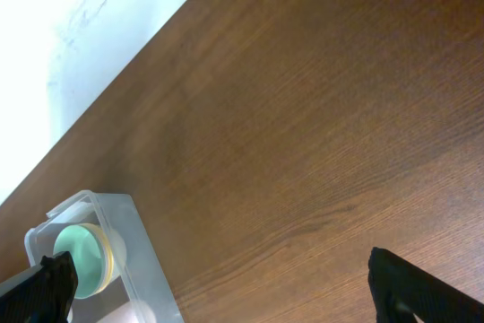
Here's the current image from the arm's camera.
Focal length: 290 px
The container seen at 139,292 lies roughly fifteen inches from the fingertips.
